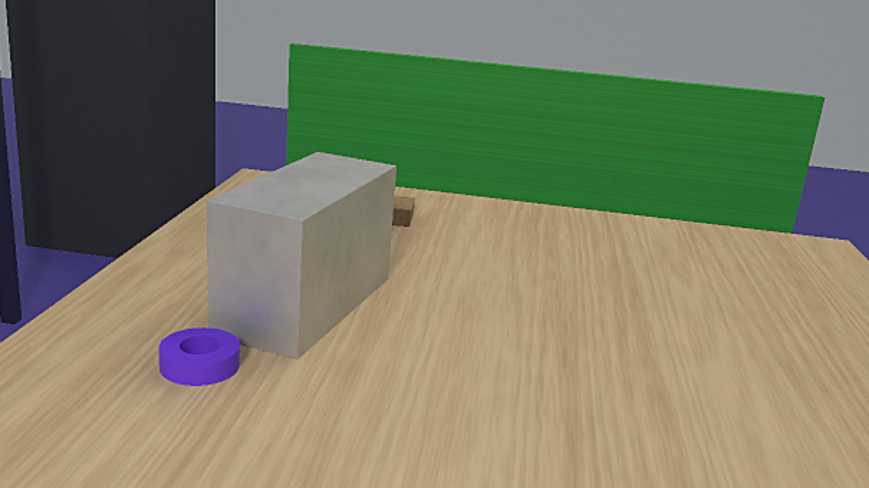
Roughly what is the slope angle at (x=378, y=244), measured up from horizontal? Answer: About 90 degrees
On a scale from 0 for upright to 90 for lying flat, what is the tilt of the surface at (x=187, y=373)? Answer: About 0 degrees
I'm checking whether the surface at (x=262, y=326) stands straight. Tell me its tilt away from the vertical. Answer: About 0 degrees
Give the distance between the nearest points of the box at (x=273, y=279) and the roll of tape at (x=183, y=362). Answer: About 1.5 centimeters
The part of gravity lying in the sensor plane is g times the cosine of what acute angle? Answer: About 20 degrees
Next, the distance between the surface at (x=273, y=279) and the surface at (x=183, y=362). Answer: About 9.8 centimeters
